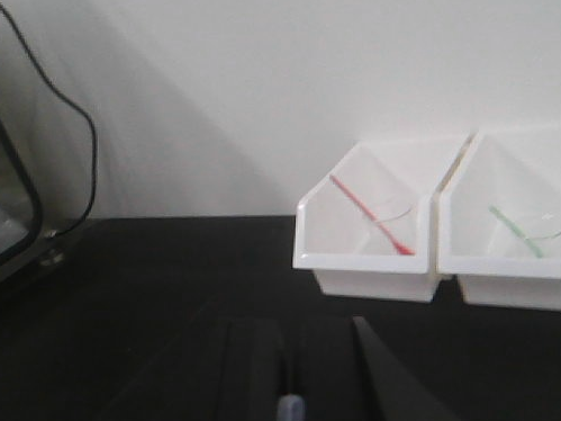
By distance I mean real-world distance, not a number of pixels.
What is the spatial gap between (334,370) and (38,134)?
1133 mm

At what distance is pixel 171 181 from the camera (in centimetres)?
99.1

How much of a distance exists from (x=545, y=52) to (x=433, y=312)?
313 mm

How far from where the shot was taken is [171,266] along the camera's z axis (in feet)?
2.758

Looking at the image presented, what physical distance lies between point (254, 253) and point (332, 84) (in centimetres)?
26.2

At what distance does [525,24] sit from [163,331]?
54.5 cm

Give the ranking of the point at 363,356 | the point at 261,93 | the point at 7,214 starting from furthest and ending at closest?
the point at 7,214, the point at 261,93, the point at 363,356

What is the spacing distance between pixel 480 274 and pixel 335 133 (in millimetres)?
338

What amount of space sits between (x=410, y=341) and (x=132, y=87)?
63.3cm

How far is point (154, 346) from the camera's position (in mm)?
655

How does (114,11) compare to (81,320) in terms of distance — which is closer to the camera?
(81,320)

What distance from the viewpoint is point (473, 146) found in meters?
0.649

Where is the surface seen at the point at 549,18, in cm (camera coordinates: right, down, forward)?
(28.8, -20.6, 59.3)

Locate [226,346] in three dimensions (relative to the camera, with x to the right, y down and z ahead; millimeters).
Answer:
(-10, 25, 103)

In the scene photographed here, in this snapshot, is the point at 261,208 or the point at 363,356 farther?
the point at 261,208

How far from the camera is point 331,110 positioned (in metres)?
0.770

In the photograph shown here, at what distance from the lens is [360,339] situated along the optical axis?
10.3 cm

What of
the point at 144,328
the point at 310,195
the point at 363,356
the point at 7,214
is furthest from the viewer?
the point at 7,214

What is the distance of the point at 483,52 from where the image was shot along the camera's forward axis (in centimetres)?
64.0

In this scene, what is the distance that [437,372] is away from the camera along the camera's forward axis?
1.608ft

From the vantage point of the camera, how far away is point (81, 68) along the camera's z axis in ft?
3.145

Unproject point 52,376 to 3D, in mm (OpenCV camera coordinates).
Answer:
(-266, 194, 655)

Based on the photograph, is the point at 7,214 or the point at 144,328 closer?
the point at 144,328
